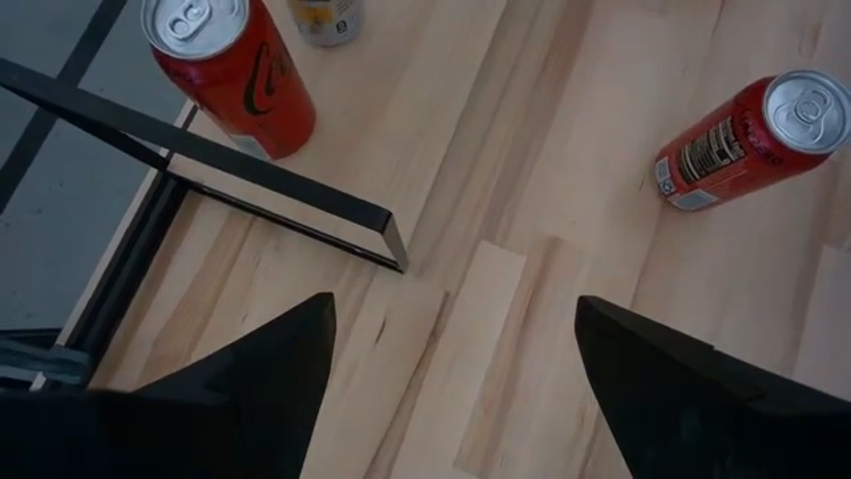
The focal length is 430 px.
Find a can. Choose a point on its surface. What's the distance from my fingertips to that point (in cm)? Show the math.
Where the fingertips would meet: at (468, 318), depth ≈ 11.0 cm
Can: at (222, 57), depth ≈ 21.4 cm
Forward = object depth − fingertip depth = 21.4 − 11.0 = 10.4 cm
Right of the fingertips ≈ -11.3 cm
Down from the fingertips ≈ -11.2 cm
Straight-line distance = √(forward² + right² + down²) = √(10.4² + (-11.3)² + (-11.2)²) = 19.0 cm
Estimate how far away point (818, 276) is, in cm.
36.0
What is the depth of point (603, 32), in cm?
40.1
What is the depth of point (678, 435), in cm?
7.3
